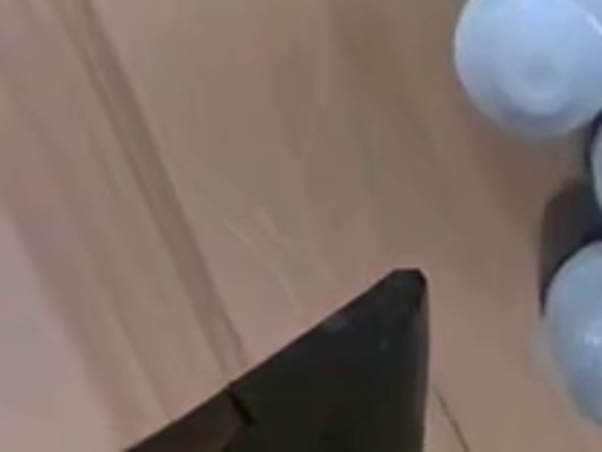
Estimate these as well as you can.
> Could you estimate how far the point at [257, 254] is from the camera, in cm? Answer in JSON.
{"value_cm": 14.0}
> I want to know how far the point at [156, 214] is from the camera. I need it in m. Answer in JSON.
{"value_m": 0.141}
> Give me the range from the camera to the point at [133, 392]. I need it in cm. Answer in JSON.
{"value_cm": 15.2}
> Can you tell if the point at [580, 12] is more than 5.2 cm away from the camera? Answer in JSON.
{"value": true}
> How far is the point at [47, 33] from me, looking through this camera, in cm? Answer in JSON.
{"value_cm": 13.5}
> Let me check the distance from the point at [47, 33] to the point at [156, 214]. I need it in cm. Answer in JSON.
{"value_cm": 2.8}
